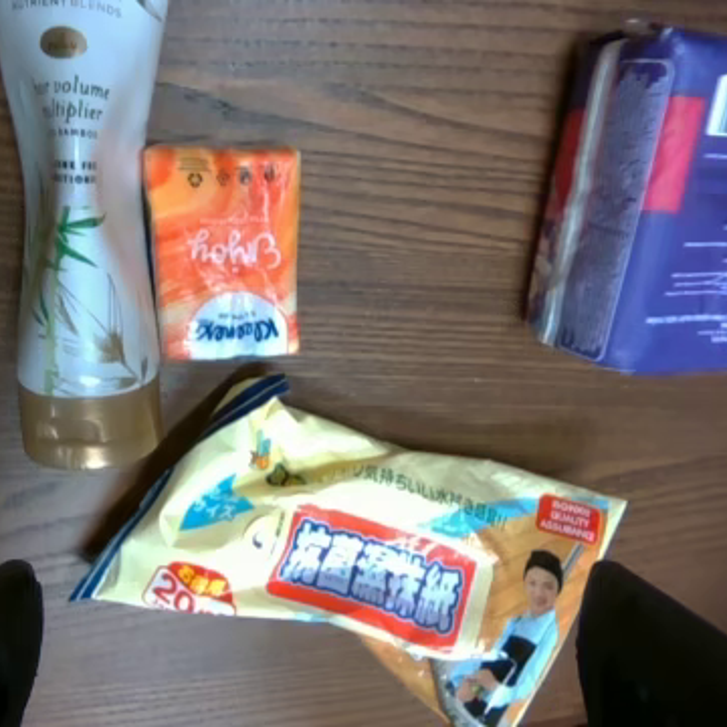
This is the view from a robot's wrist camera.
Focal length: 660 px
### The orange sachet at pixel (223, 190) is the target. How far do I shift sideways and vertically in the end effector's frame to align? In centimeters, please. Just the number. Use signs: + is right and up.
(-2.5, +2.9)

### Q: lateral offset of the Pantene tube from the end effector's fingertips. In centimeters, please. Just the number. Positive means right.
-5.9

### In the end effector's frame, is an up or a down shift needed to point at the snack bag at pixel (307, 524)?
down

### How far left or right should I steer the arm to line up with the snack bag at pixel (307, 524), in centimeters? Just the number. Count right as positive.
+0.4

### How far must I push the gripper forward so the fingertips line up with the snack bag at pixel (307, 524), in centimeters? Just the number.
14.3

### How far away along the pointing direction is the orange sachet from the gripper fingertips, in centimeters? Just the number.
14.8

